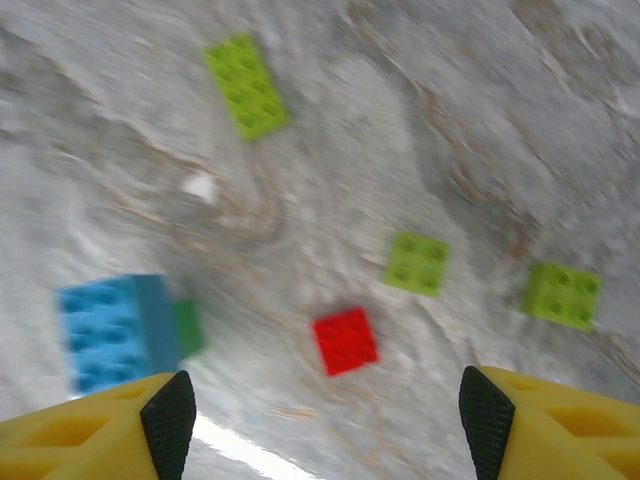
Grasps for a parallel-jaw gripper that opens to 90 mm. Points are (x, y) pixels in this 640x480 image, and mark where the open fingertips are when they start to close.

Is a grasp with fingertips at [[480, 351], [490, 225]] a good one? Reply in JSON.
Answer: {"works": false, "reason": "misses"}

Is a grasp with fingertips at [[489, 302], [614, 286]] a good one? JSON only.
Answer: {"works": true}

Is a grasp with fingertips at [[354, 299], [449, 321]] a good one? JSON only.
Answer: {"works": false, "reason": "slips"}

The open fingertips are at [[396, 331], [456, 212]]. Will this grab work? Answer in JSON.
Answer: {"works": true}

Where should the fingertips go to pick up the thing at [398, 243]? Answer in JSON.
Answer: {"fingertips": [[369, 252], [454, 276]]}

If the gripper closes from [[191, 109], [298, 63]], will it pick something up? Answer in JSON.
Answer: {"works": true}

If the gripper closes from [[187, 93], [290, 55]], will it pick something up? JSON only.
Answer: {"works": true}

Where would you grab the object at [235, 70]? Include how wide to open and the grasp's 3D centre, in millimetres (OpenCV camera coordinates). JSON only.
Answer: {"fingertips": [[208, 105], [283, 70]], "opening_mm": 53, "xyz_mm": [-47, -96, 245]}

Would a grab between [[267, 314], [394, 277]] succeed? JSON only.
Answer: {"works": false, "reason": "slips"}

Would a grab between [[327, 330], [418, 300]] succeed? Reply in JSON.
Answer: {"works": false, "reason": "finger_hits_object"}

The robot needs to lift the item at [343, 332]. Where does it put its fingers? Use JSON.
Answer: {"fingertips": [[300, 352], [386, 324]]}

